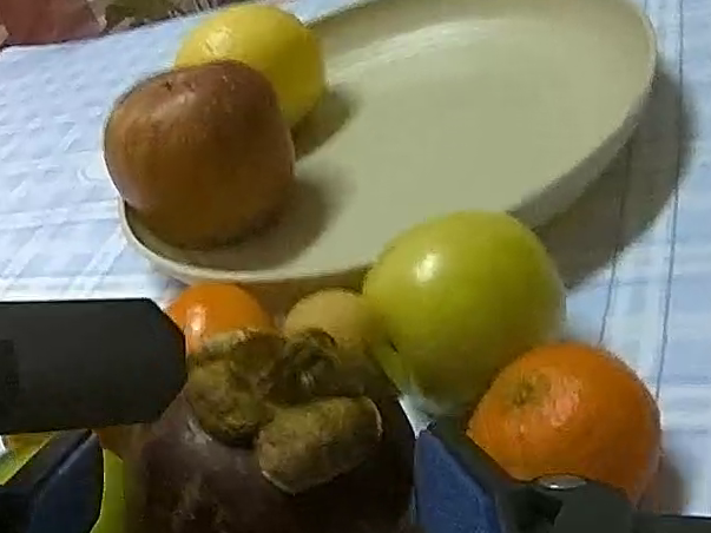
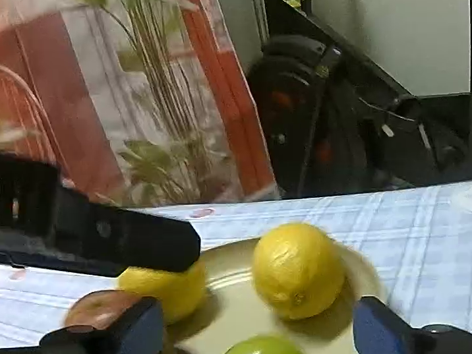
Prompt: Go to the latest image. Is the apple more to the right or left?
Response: left

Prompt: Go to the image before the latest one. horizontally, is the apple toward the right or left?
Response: left

